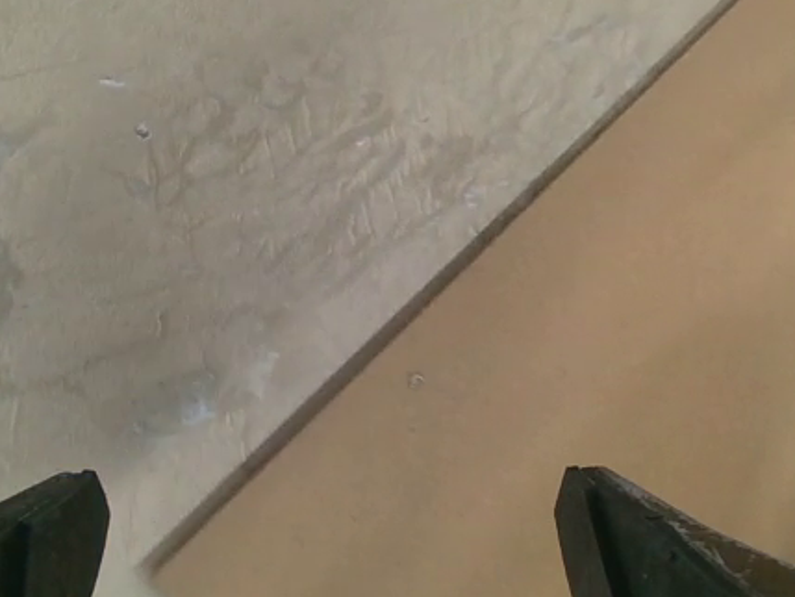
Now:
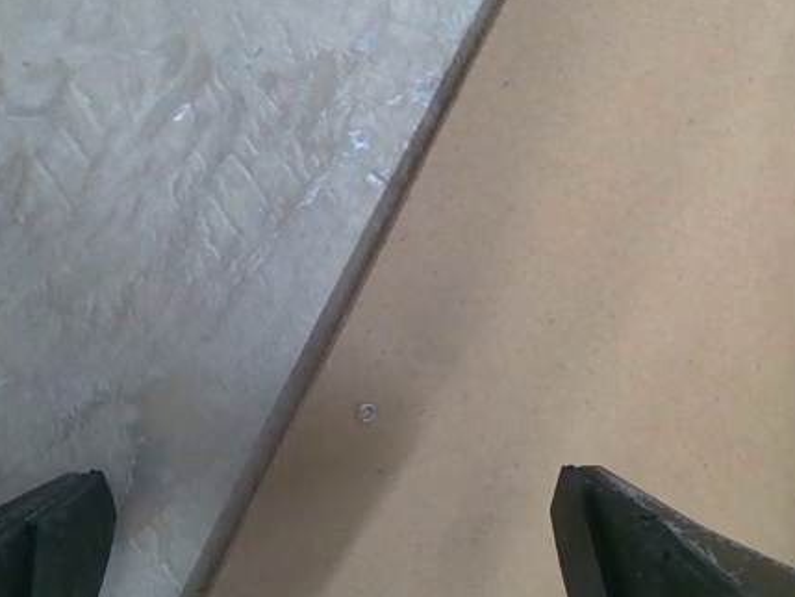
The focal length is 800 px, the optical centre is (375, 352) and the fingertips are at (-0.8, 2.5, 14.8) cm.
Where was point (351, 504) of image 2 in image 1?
[380, 447]
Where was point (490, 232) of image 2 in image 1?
[539, 288]
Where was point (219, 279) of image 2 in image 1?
[349, 258]
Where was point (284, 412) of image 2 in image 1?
[356, 364]
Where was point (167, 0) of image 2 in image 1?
[379, 68]
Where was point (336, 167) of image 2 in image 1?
[449, 214]
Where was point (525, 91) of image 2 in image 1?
[592, 203]
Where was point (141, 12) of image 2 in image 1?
[361, 69]
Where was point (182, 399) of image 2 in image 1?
[296, 330]
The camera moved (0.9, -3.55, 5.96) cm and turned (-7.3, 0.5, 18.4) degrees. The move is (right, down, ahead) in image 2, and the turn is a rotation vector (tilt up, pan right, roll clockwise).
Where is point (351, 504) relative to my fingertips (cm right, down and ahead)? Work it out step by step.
Same point in image 1: (380, 447)
Lens distortion: small
Without the rotation = (380, 447) rotated by (7.3, -0.5, -18.4) degrees = (386, 341)
Disparity in y = 341 - 504 = -163 px
Pixels from centre = 341 - 352 = -11 px
Depth = (focal length * move down - pixels from centre * move ahead) / disparity = (800 * (-3.55) - (-11) * 5.96) / (-163) = (-2840 - (-65.56)) / (-163) = -2774.44 / (-163) = 17.0 cm
Right of the camera = (x - centre x) * depth / focal length = (351 - 375) * 17.0 / 800 = -0.5 cm
Down from the camera = (y - centre y) * depth / focal length = (504 - 352) * 17.0 / 800 = 3.2 cm
From the fingertips = (right, down, depth) - fingertips = (-0.5, 3.2, 17.0) - (-0.8, 2.5, 14.8) = (0.3, 0.7, 2.2) cm
Between the fingers? no
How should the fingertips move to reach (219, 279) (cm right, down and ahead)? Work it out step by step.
Same point in image 1: (349, 258)
Lens distortion: small
Without the rotation = (349, 258) rotated by (7.3, -0.5, -18.4) degrees = (296, 169)
Disparity in y = 169 - 279 = -110 px
Pixels from centre = 169 - 352 = -183 px
Depth = (focal length * move down - pixels from centre * move ahead) / disparity = (800 * (-3.55) - (-183) * 5.96) / (-110) = (-2840 - (-1090.68)) / (-110) = -1749.32 / (-110) = 15.9 cm
Right of the camera = (x - centre x) * depth / focal length = (219 - 375) * 15.9 / 800 = -3.1 cm
Down from the camera = (y - centre y) * depth / focal length = (279 - 352) * 15.9 / 800 = -1.5 cm
From the fingertips = (right, down, depth) - fingertips = (-3.1, -1.5, 15.9) - (-0.8, 2.5, 14.8) = (-2.3, -4.0, 1.1) cm
Between the fingers? no
